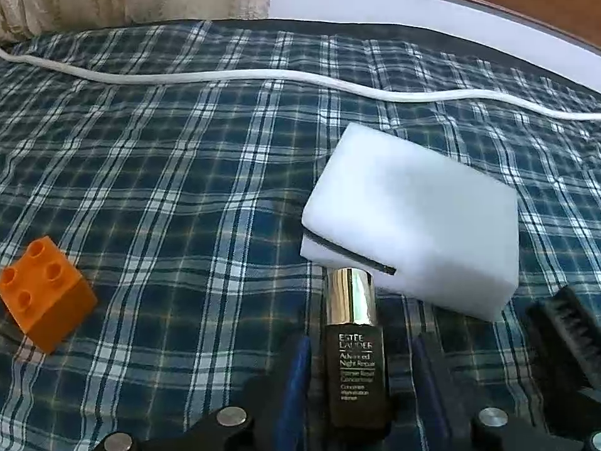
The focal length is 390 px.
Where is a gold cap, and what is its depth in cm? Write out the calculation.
Position in the image: (351, 298)
Opposite edges: (327, 295), (374, 297)
Size in the image = √((374 - 327)² + (297 - 295)²) = 47 px
True size ≈ 1.6 cm
Depth = focal length · true size / size in the image = 390 · 1.6 / 47 = 13.3 cm
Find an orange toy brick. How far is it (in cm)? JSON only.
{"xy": [45, 293], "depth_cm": 10.1}
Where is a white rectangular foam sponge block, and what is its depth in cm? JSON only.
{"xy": [421, 227], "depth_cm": 13.2}
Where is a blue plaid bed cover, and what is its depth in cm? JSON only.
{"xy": [164, 176], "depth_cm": 17.0}
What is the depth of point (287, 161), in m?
0.190
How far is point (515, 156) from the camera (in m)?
0.231
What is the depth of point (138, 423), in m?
0.100
